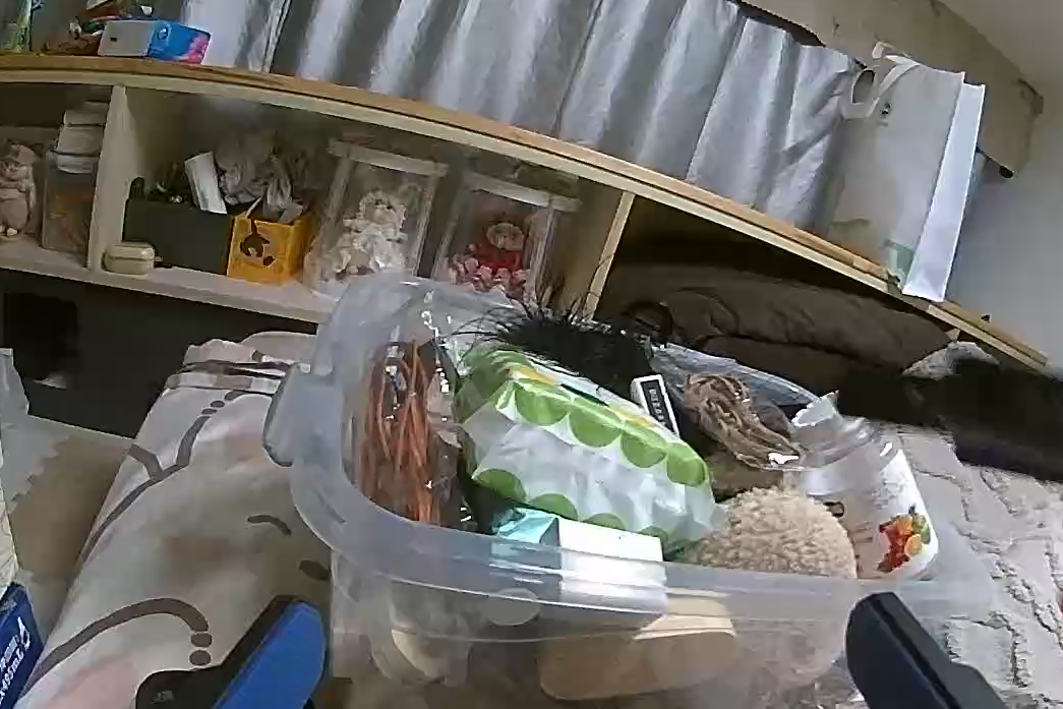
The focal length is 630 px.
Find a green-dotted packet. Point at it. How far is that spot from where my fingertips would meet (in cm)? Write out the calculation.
Where the fingertips would meet: pixel (580, 583), depth ≈ 13.1 cm
Green-dotted packet: pixel (549, 441), depth ≈ 26.7 cm
Forward = object depth - fingertip depth = 26.7 - 13.1 = 13.6 cm
Right of the fingertips ≈ -1.3 cm
Down from the fingertips ≈ -2.6 cm
Distance = √(forward² + right² + down²) = √(13.6² + (-1.3)² + (-2.6)²) = 13.9 cm
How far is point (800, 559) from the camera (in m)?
0.287
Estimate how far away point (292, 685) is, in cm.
9.2
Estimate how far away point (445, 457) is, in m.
0.264
